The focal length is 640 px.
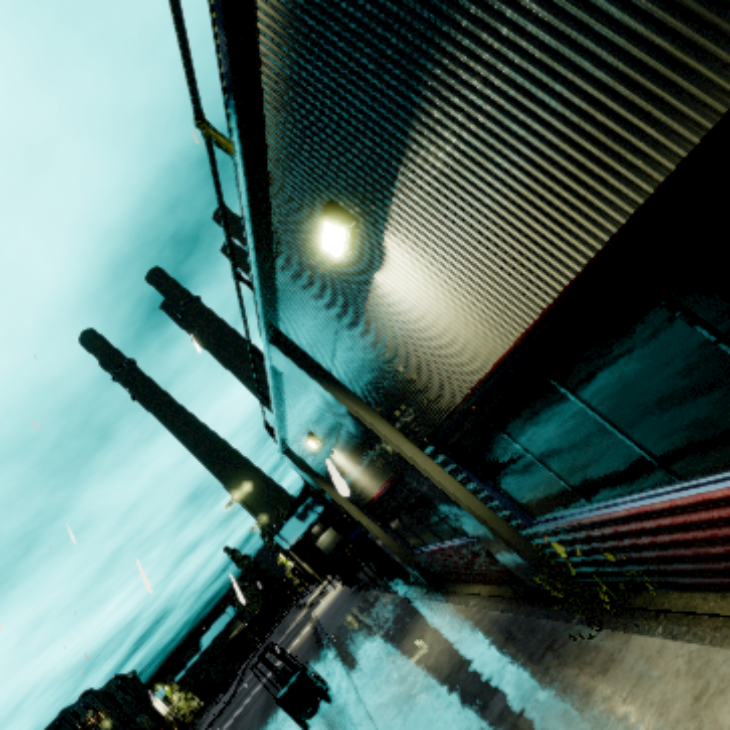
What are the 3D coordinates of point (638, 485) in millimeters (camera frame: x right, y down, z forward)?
(2173, 965, 5290)

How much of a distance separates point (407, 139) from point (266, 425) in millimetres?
13969

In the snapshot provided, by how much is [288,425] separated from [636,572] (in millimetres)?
8561

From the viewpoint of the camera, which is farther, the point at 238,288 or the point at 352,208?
the point at 238,288

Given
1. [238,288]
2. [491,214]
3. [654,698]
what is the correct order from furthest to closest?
1. [238,288]
2. [654,698]
3. [491,214]

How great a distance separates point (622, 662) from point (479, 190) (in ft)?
14.3

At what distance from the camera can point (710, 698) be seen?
14.4 feet

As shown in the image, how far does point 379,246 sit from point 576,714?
4346mm

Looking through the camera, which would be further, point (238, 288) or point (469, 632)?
point (469, 632)

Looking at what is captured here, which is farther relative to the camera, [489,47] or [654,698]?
[654,698]

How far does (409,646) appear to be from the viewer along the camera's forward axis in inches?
509

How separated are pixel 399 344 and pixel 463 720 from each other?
4754 millimetres

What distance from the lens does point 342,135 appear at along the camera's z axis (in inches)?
163

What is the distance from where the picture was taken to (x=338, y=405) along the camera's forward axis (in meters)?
8.50

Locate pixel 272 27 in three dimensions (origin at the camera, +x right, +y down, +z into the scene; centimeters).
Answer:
(-55, -199, 380)

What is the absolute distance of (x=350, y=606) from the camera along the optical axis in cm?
2827

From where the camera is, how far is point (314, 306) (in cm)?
693

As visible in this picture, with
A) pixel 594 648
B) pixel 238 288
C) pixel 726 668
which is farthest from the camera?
pixel 238 288

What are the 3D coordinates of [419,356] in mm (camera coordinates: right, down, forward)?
(488, -77, 6017)

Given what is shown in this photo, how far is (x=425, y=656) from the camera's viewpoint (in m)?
11.3

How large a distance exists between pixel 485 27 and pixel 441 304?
2355 millimetres

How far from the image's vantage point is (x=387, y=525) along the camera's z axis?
600 inches

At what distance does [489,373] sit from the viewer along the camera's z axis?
17.3ft
